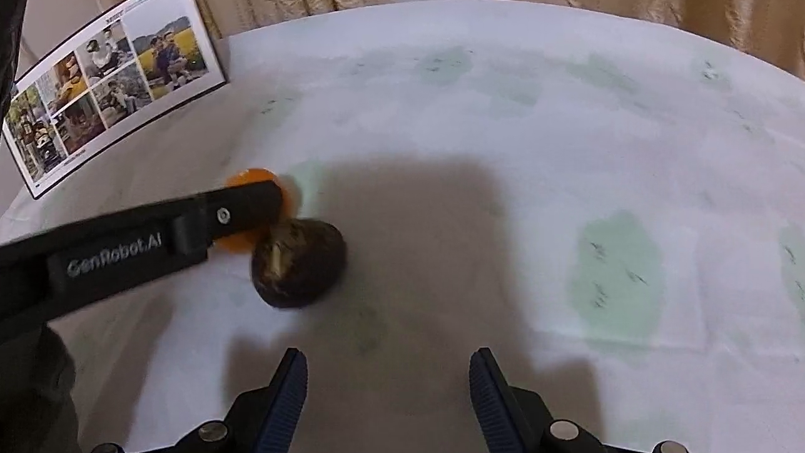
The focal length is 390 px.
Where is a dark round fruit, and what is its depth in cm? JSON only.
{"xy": [300, 259], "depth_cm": 14.4}
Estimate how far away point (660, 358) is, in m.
0.110
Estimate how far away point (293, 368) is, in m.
0.106
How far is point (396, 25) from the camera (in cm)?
30.3
